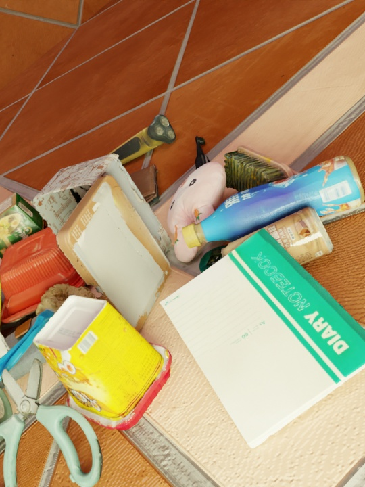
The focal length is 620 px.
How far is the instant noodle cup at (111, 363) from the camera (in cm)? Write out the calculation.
Edges: (48, 320), (150, 404)
Physical span: about 15.1 cm
Apparent span = sqrt((150 - 48)^2 + (404 - 320)^2) = 132 px
Distance = focal length * physical span / apparent span = 620 * 15.1 / 132 = 70.9 cm
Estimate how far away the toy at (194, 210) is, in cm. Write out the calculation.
Edges: (222, 164), (174, 253)
Physical span: about 14.5 cm
Apparent span = sqrt((222 - 174)^2 + (253 - 164)^2) = 101 px
Distance = focal length * physical span / apparent span = 620 * 14.5 / 101 = 89.0 cm
